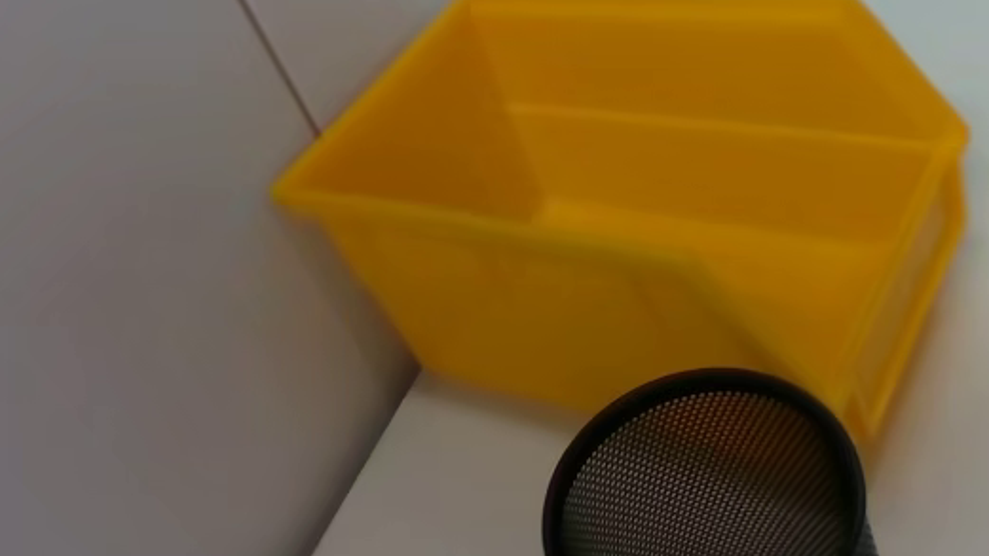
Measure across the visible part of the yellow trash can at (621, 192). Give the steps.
Real span: about 25.2 cm
Endpoints: (302, 157), (958, 229)
Span in pixels = sqrt((958 - 302)^2 + (229 - 157)^2) = 660 px
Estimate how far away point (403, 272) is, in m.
0.445
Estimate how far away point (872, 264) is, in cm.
47.8
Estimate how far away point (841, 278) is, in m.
0.478
